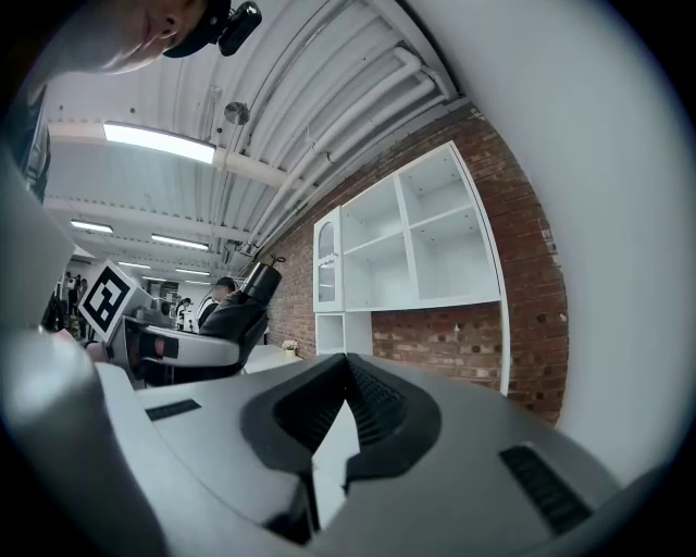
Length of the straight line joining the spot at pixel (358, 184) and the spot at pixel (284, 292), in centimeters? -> 172 centimeters
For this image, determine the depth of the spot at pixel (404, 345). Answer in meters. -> 0.92 meters
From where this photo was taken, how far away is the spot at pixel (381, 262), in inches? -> 40 inches
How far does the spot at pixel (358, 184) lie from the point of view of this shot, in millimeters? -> 1397 millimeters
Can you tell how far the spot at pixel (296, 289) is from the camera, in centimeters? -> 200 centimeters
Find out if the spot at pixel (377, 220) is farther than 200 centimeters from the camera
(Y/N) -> N
